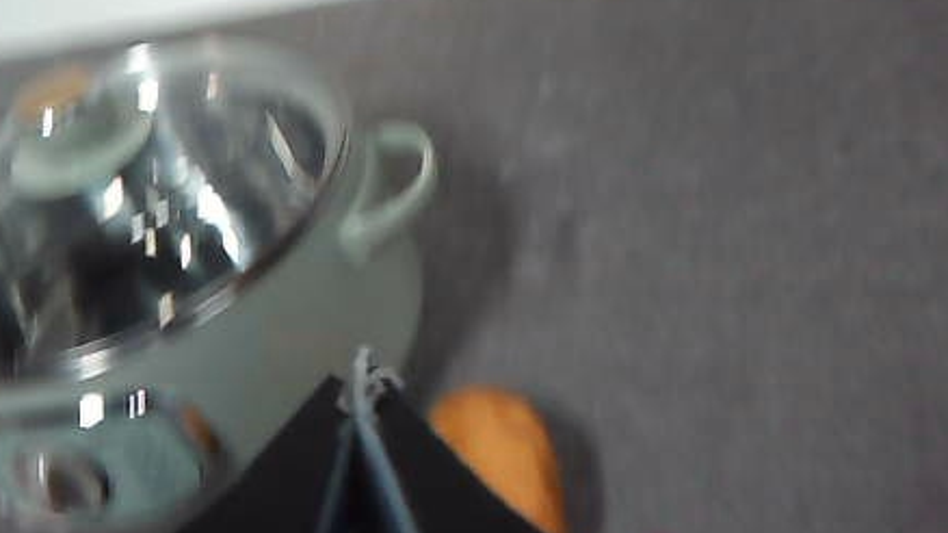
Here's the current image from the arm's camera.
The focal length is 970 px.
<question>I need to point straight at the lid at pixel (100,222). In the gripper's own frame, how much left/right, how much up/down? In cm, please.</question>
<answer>The gripper should go 14.4cm to the left and 12.8cm down.</answer>
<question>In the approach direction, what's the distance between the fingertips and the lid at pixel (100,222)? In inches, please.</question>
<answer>14.9in in the pointing direction.</answer>
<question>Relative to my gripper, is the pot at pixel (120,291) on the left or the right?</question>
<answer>Confirmed: left.</answer>
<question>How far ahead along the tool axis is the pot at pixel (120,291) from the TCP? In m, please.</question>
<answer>Still 0.378m.</answer>
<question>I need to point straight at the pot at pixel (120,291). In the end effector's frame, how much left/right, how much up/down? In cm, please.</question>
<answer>Aligning the claw with the pot at pixel (120,291) in gripper coordinates takes 13.7cm to the left and 17.0cm down.</answer>
